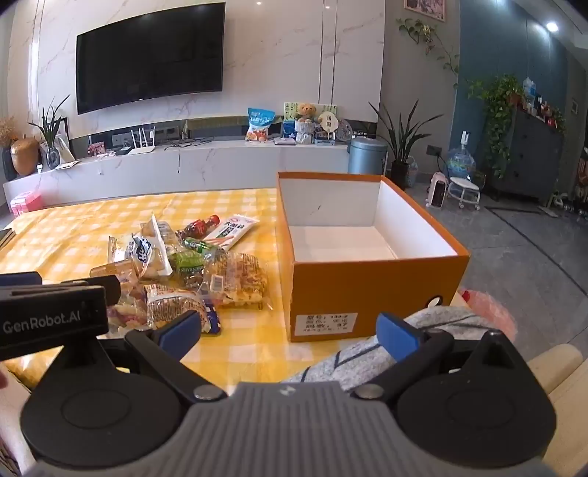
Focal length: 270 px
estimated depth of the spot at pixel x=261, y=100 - 1.72 metres.
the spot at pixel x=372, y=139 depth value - 1.66 metres.
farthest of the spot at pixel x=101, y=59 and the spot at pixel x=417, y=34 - The spot at pixel x=417, y=34.
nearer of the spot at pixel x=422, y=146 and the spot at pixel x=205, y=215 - The spot at pixel x=205, y=215.
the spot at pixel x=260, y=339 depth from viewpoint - 0.31 metres.
